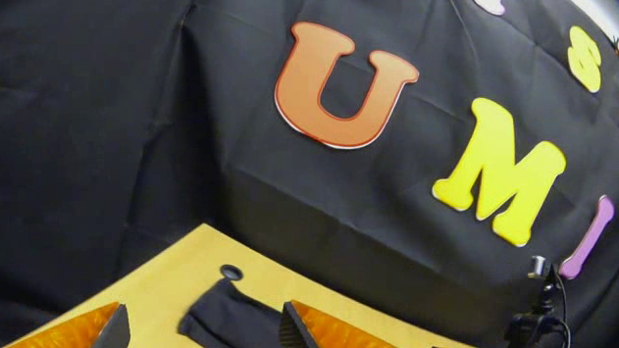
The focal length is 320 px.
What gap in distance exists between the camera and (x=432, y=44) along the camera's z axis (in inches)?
26.61

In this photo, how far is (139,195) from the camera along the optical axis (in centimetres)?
78.8

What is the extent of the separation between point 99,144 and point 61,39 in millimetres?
310

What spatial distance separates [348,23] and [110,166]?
0.733 meters

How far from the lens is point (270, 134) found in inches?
29.08

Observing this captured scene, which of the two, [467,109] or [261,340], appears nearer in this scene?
[261,340]

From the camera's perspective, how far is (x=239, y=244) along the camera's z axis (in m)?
0.756

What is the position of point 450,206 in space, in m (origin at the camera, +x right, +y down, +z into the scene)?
(0.349, 0.081, 0.705)

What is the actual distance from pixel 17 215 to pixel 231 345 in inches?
24.44

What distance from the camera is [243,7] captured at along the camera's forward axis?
2.256 ft

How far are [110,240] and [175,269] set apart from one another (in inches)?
15.47

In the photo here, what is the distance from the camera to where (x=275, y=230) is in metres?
0.763

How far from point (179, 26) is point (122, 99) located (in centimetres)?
26.1

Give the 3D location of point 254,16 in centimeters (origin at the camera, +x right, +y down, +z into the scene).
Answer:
(-10.9, -45.5, 69.7)

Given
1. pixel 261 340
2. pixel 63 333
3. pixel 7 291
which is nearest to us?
pixel 63 333

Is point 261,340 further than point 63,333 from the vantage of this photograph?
Yes

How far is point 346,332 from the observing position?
115 millimetres

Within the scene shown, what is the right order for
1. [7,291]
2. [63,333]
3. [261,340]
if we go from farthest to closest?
[7,291]
[261,340]
[63,333]

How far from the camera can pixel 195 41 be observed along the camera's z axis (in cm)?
69.5

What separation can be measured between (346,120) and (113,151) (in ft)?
1.891

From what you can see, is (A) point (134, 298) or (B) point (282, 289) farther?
(B) point (282, 289)

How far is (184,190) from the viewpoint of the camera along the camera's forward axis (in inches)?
31.16

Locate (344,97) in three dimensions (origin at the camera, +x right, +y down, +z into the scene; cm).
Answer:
(9.0, -19.9, 71.5)
